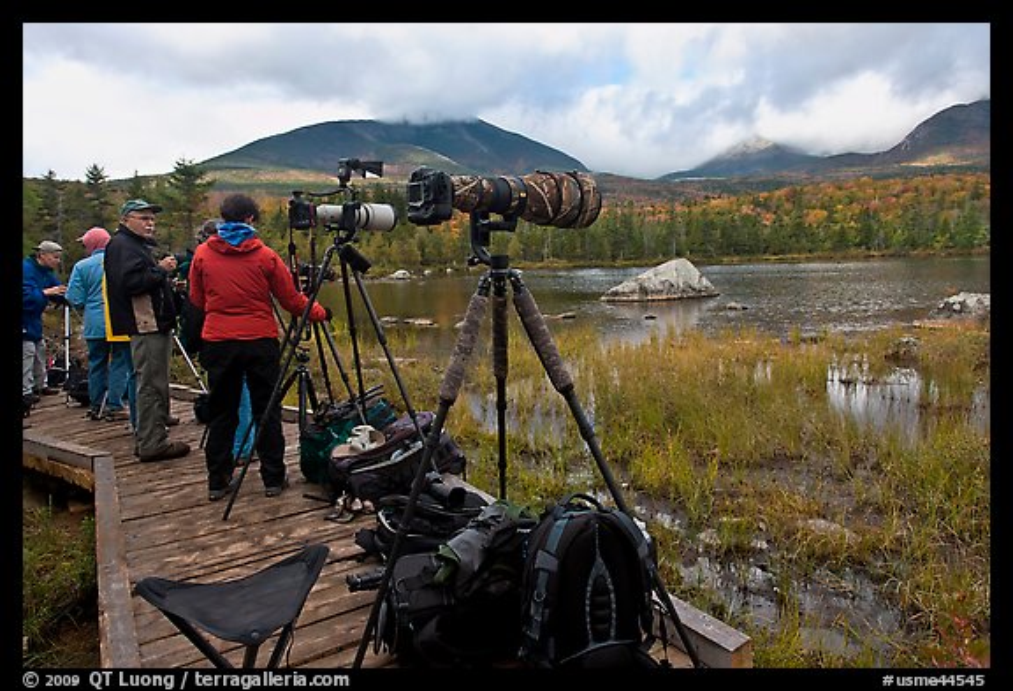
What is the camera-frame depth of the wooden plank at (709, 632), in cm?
237.1
